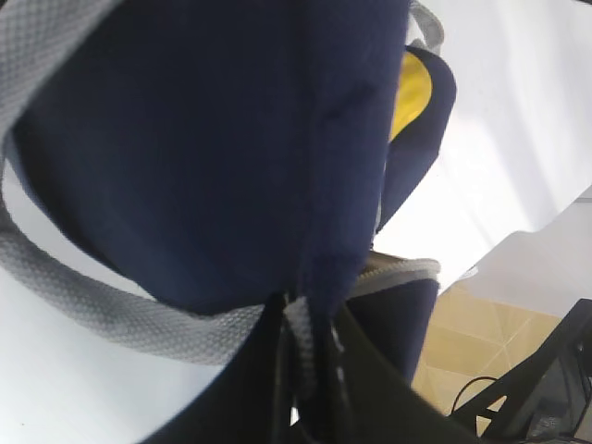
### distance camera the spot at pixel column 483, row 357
163.5 centimetres

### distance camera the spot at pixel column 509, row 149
46.3 centimetres

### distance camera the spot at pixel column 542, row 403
51.5 centimetres

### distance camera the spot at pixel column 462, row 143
42.4 centimetres

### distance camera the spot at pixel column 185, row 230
13.8 centimetres

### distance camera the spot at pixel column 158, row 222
13.8 centimetres

